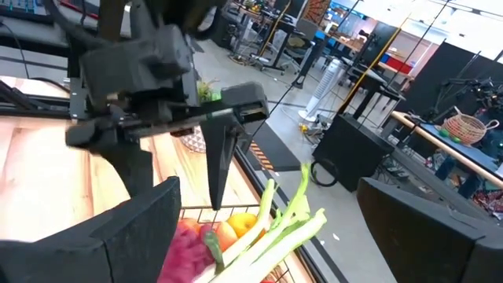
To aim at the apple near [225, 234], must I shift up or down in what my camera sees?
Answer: Looks like down.
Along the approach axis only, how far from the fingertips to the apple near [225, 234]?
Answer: Close to 19.6 centimeters.
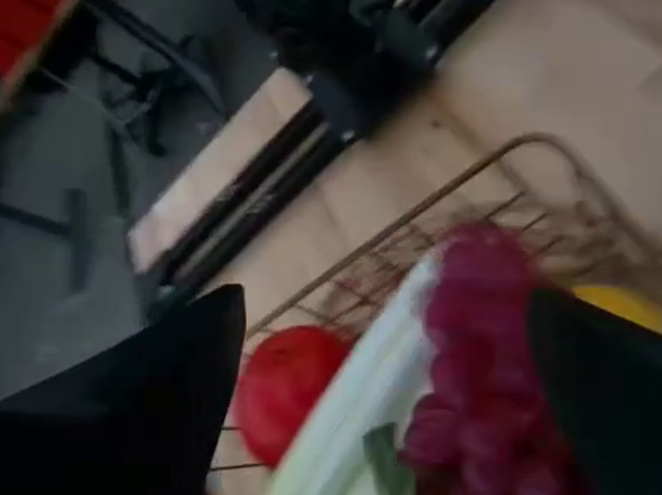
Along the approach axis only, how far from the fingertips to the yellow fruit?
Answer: Close to 10.5 centimeters.
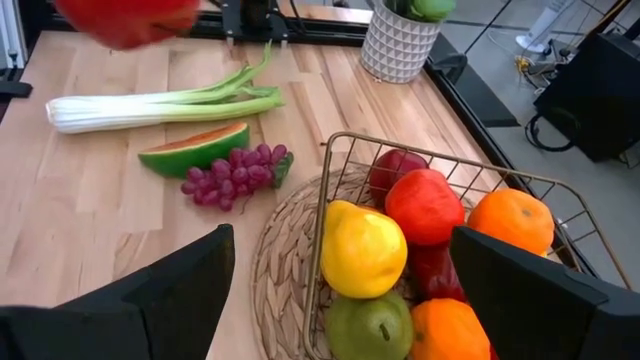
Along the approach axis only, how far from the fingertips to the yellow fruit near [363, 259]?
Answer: Close to 11.8 centimeters.
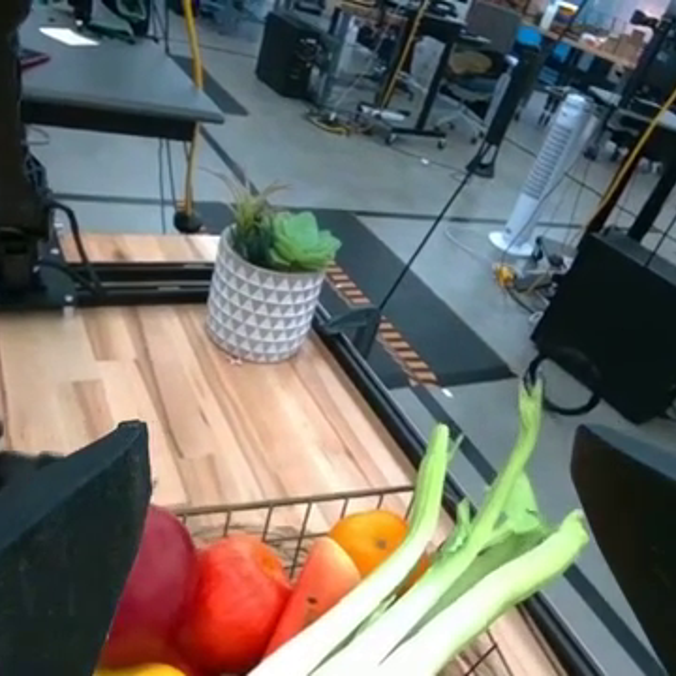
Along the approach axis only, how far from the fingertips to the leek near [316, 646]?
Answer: Close to 13.4 centimeters.
